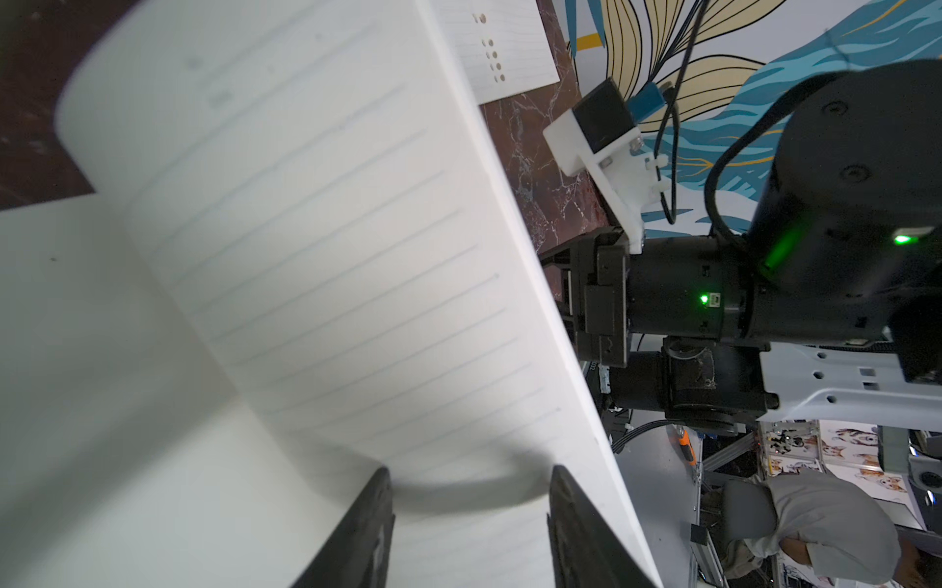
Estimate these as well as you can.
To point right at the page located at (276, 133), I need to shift 0.033 metres left and 0.085 metres up.
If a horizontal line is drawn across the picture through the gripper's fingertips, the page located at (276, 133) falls above it.
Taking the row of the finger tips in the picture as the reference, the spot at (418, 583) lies below it.
